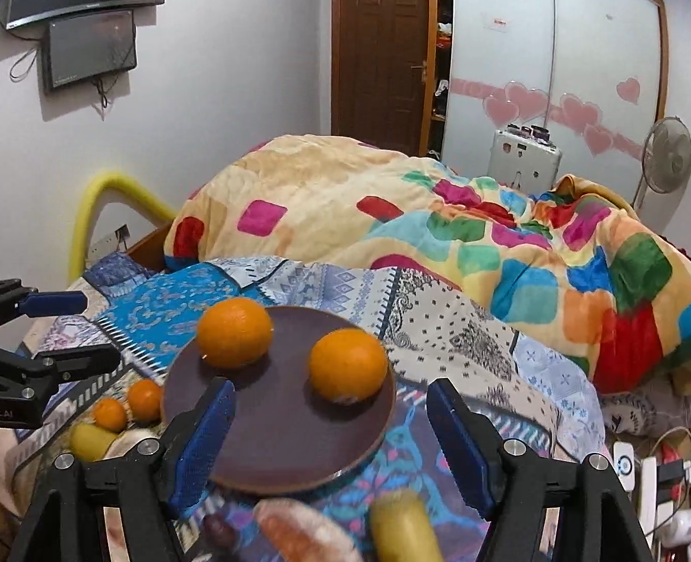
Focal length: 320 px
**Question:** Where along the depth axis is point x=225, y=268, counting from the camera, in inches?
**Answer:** 18.8 in.

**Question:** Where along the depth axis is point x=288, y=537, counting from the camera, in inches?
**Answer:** 5.7 in.

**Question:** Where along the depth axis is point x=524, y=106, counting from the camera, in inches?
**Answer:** 56.8 in.

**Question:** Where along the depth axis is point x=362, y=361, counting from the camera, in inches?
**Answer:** 8.9 in.

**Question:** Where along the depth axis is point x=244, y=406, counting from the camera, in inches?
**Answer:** 9.3 in.

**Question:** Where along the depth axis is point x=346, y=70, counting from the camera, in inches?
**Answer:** 88.4 in.

